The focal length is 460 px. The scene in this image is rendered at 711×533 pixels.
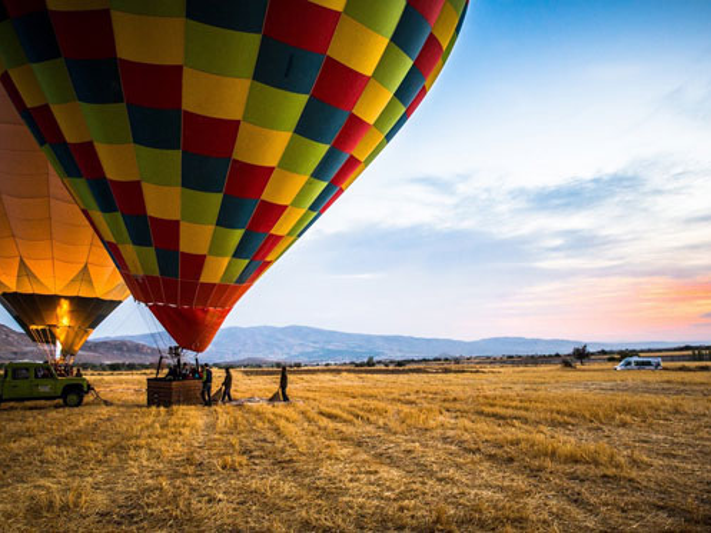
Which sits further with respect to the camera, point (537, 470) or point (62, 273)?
point (62, 273)

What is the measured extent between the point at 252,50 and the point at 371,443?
8159 mm

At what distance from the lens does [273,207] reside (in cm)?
1082

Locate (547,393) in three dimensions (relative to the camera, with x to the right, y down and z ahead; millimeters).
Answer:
(8234, 5465, 19394)

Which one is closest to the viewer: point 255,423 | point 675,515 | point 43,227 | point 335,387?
point 675,515

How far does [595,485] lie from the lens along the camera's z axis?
6.69m

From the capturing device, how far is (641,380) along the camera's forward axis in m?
26.7

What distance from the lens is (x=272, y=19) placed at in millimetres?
8225

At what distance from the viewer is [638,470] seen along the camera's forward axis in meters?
7.30

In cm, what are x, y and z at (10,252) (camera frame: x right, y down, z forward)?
(-1456, -61, 1985)

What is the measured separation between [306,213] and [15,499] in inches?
315

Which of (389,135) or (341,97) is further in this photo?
(389,135)

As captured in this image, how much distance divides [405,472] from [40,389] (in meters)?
14.6

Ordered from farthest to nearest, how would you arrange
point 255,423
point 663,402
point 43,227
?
1. point 43,227
2. point 663,402
3. point 255,423

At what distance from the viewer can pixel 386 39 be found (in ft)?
31.0

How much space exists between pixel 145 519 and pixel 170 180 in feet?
21.1

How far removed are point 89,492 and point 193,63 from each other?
7132 mm

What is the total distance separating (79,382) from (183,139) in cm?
1224

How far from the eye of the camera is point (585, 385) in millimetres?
24919

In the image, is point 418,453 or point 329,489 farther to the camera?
point 418,453

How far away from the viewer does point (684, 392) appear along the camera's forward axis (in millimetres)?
19091

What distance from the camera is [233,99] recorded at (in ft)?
29.2

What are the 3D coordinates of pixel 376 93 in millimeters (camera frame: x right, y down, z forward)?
(489, -3912, 10333)
